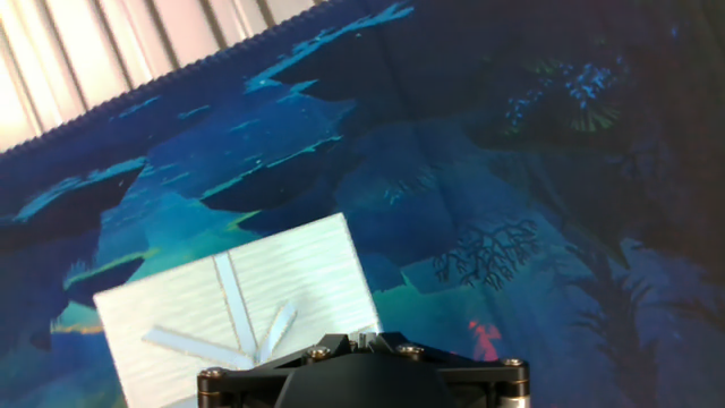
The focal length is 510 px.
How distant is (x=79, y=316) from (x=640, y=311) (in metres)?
0.42

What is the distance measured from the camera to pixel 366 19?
38.2cm

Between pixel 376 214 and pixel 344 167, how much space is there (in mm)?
43

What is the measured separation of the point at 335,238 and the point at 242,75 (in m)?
0.17

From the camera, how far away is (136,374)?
0.982 feet

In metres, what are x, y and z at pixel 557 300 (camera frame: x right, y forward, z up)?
(0.139, 0.372, -0.065)

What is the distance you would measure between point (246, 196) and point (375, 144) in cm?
10.6

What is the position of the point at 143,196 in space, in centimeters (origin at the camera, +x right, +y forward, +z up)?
(-17.3, 39.9, 1.2)

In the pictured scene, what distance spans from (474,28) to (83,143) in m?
0.31

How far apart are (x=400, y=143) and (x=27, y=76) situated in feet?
0.99

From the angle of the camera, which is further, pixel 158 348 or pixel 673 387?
pixel 673 387

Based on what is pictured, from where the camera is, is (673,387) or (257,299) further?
(673,387)

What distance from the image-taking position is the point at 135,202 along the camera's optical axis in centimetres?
39.9

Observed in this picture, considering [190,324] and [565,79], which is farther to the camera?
[565,79]

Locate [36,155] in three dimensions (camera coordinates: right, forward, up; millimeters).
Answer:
(-261, 406, 44)

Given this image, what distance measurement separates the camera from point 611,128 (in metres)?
0.37

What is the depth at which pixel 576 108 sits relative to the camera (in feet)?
1.21

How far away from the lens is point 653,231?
1.198 feet

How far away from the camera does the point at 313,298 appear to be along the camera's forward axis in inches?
11.76

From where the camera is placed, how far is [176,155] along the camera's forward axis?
39.6cm

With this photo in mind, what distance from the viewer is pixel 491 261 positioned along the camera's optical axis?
37.6cm
